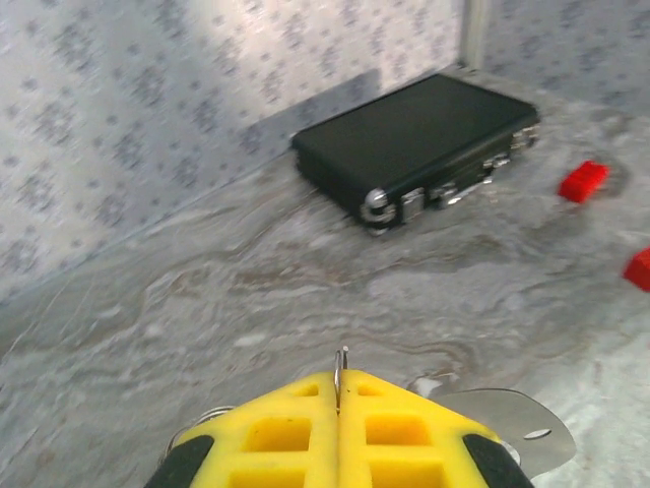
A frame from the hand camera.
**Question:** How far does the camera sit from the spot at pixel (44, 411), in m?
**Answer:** 0.379 meters

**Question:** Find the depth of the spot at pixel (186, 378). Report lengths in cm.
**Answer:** 38.6 centimeters

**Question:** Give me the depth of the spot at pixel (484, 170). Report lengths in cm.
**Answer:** 52.5 centimeters

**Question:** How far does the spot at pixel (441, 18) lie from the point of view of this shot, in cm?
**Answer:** 78.6 centimeters

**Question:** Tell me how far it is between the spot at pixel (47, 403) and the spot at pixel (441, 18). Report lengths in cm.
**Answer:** 87.9 centimeters

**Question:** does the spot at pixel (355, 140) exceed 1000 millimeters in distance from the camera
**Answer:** No

